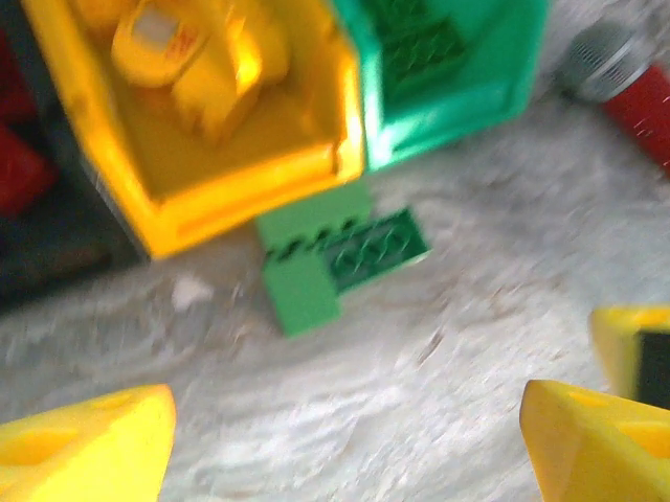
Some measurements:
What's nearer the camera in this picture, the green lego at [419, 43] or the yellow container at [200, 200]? yellow container
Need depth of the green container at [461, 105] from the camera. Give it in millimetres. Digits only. 239
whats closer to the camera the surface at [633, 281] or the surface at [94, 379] surface at [94, 379]
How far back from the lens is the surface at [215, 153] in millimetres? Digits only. 245
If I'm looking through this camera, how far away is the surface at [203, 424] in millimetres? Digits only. 223
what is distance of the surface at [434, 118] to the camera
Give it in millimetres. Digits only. 235
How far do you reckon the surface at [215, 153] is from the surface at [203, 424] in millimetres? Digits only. 155
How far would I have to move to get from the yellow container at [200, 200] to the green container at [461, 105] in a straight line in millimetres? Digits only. 157
